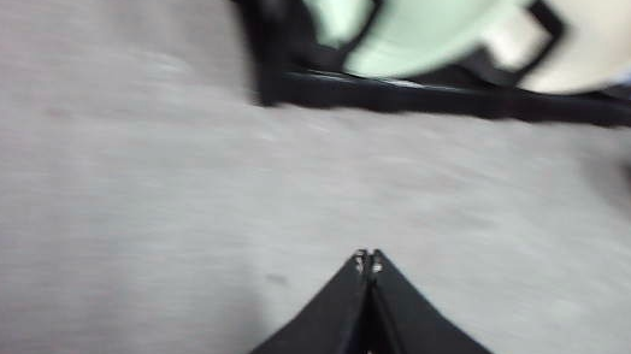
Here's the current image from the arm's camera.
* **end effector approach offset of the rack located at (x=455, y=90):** 25 cm
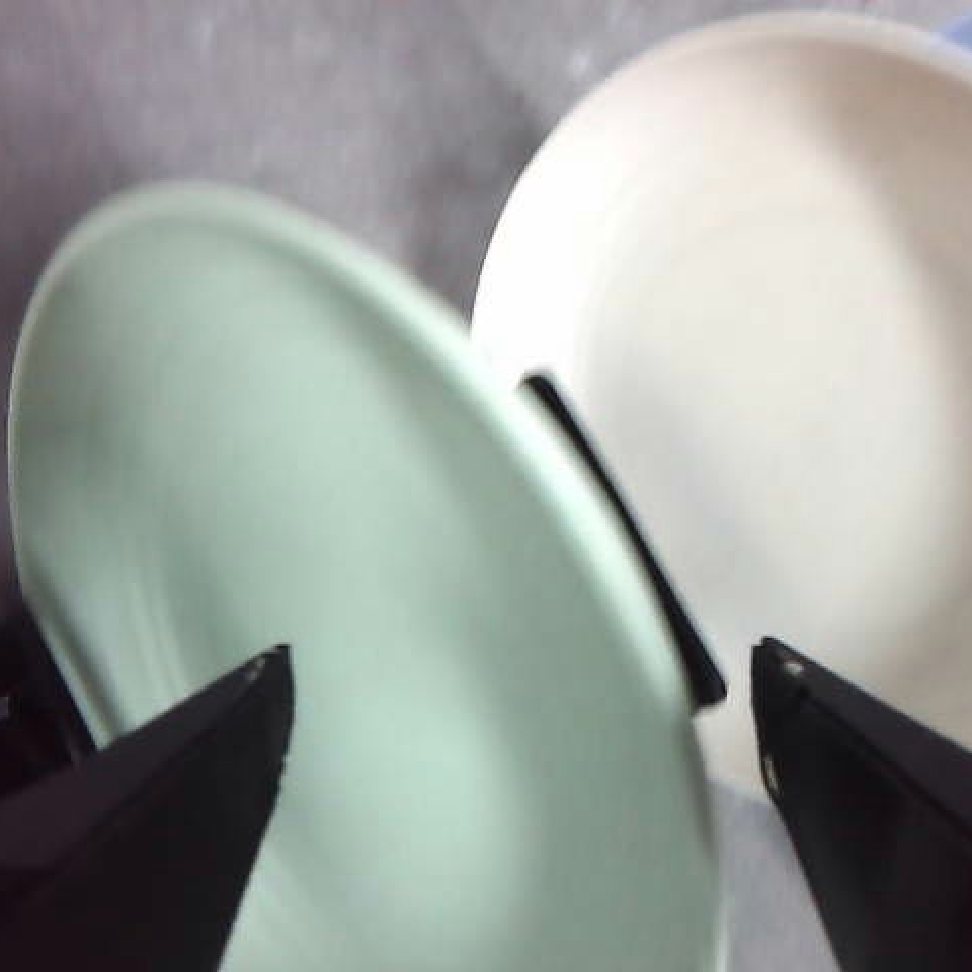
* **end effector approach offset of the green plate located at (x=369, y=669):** 6 cm
